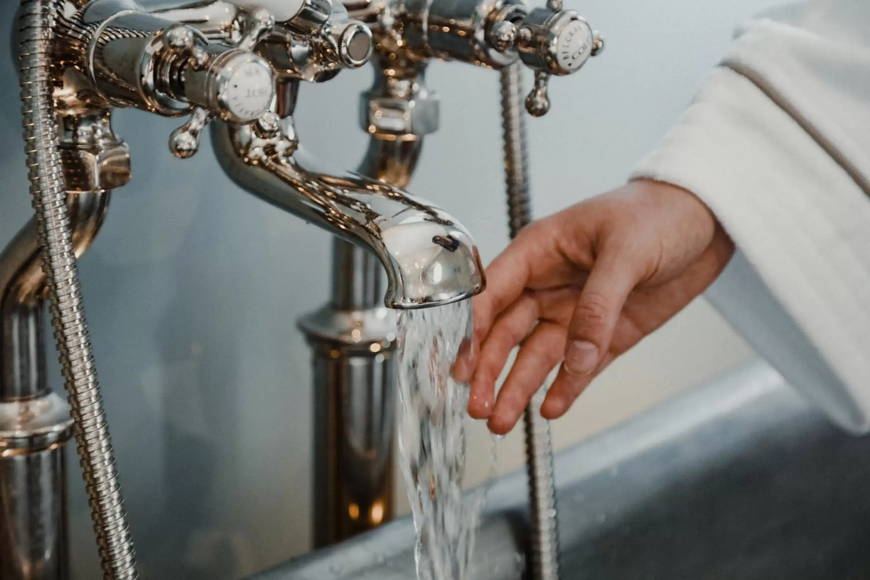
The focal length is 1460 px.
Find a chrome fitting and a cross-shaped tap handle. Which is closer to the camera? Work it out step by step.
Chrome fitting: at (92, 154), depth ≈ 69.4 cm
Cross-shaped tap handle: at (221, 81), depth ≈ 59.8 cm
Depths: 59.8 < 69.4
Closer to the camera: cross-shaped tap handle
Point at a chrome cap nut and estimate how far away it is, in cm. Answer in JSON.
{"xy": [400, 116], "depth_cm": 82.8}
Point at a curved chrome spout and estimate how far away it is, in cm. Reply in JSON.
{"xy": [358, 216], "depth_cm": 69.2}
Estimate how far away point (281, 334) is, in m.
1.01
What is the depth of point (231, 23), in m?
0.68
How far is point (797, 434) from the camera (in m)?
1.07
